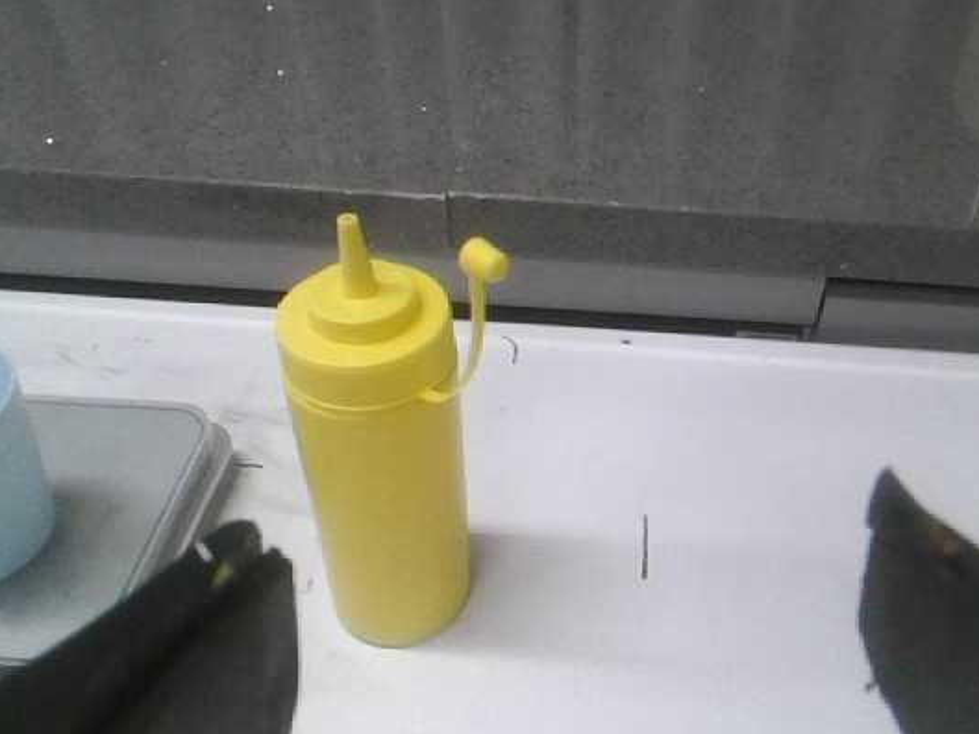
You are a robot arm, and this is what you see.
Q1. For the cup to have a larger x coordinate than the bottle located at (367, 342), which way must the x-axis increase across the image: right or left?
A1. Left

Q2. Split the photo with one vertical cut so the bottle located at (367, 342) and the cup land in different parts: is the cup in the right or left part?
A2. Left

